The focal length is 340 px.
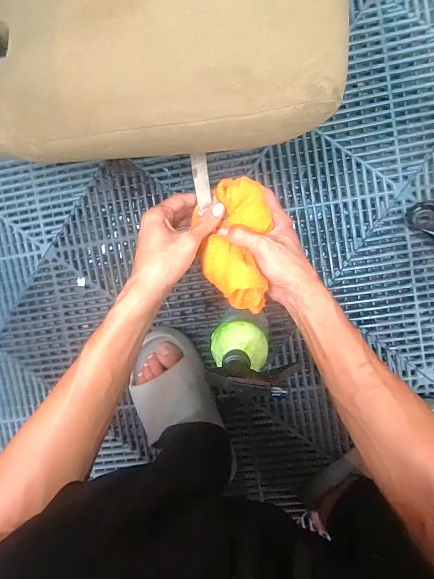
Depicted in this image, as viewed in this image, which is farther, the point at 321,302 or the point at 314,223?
the point at 314,223

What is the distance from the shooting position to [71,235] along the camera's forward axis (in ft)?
1.819

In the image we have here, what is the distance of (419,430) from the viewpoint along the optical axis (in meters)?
0.322

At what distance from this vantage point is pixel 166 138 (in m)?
0.316

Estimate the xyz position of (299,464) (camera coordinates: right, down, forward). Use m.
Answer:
(0.134, 0.282, 0.574)

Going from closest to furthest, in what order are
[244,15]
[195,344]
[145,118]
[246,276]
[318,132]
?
[244,15]
[145,118]
[246,276]
[318,132]
[195,344]

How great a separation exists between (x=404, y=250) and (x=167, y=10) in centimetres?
43.1

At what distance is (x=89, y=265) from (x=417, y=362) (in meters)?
0.534

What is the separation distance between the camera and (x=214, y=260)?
38.2 centimetres

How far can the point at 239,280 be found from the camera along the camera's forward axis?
1.195 ft

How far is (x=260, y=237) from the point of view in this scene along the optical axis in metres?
0.363

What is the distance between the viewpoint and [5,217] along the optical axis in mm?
566

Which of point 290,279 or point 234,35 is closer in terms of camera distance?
point 234,35

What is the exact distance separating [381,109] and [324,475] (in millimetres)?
569

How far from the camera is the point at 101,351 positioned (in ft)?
1.105

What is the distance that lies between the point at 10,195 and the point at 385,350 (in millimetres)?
651

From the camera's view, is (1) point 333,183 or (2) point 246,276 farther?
(1) point 333,183

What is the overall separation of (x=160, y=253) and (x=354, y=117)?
1.186ft

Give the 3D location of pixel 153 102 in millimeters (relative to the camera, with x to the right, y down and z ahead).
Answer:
(-57, -169, 297)

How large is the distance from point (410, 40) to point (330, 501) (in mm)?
680

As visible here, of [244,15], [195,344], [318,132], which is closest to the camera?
[244,15]

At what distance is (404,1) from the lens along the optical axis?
44.3cm

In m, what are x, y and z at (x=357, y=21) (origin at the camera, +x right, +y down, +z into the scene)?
(0.199, -0.379, 0.452)
